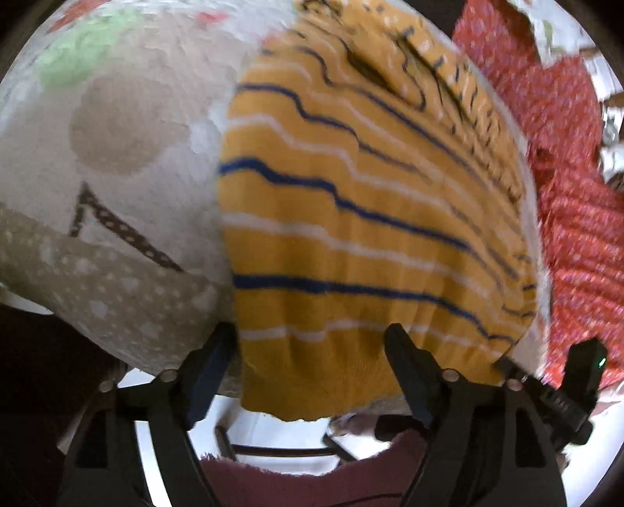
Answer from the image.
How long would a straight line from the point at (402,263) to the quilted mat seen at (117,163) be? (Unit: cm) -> 15.7
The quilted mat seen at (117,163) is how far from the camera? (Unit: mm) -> 75
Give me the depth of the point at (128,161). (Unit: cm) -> 7.8
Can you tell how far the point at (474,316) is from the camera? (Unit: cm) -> 15.5
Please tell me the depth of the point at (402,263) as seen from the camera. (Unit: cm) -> 13.1
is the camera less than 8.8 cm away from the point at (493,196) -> Nope
